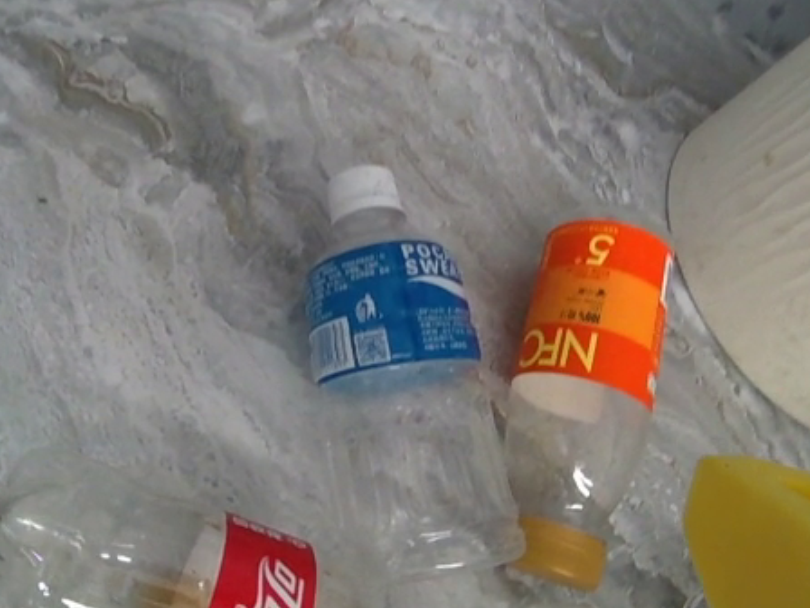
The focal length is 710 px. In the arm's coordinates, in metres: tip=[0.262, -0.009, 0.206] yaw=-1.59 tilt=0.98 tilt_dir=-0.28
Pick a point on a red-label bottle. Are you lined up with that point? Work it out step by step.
Red-label bottle: at (188, 590)
Where the gripper would land, going straight down: (152, 556)
Error right in the image ≈ 0.008 m
Error up in the image ≈ -0.010 m
Image right, in the arm's axes = (cos(yaw), sin(yaw)) = (cos(-1.59), sin(-1.59)) = (-0.019, -1.000)
Image up, in the arm's axes = (-sin(yaw), cos(yaw)) = (1.000, -0.019)
Move = error right × image right + error up × image up = 0.008 × (-0.019, -1.000) + (-0.010) × (1.000, -0.019) = (-0.010, -0.008) m
New position = tip + move = (0.262, -0.009) + (-0.010, -0.008) = (0.252, -0.017) m
Distance to move = √((-0.010)² + (-0.008)²) = 0.013 m
Lined up (within 0.02 m)? 0.013 < 0.02, so yes
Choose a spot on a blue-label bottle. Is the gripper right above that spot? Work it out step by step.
Blue-label bottle: at (395, 339)
Where the gripper would land, going straight down: (152, 556)
Error right in the image ≈ 0.075 m
Error up in the image ≈ 0.072 m
Image right, in the arm's axes = (cos(yaw), sin(yaw)) = (cos(-1.59), sin(-1.59)) = (-0.019, -1.000)
Image up, in the arm's axes = (-sin(yaw), cos(yaw)) = (1.000, -0.019)
Move = error right × image right + error up × image up = 0.075 × (-0.019, -1.000) + 0.072 × (1.000, -0.019) = (0.071, -0.076) m
New position = tip + move = (0.262, -0.009) + (0.071, -0.076) = (0.333, -0.085) m
Distance to move = √(0.071² + (-0.076)²) = 0.104 m
Lined up (within 0.02 m)? 0.104 ≥ 0.02, so no
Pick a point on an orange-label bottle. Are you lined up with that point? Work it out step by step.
Orange-label bottle: at (588, 339)
Where the gripper would land, going straight down: (152, 556)
Error right in the image ≈ 0.163 m
Error up in the image ≈ 0.084 m
Image right, in the arm's axes = (cos(yaw), sin(yaw)) = (cos(-1.59), sin(-1.59)) = (-0.019, -1.000)
Image up, in the arm's axes = (-sin(yaw), cos(yaw)) = (1.000, -0.019)
Move = error right × image right + error up × image up = 0.163 × (-0.019, -1.000) + 0.084 × (1.000, -0.019) = (0.081, -0.165) m
New position = tip + move = (0.262, -0.009) + (0.081, -0.165) = (0.343, -0.174) m
Distance to move = √(0.081² + (-0.165)²) = 0.184 m
Lined up (within 0.02 m)? 0.184 ≥ 0.02, so no
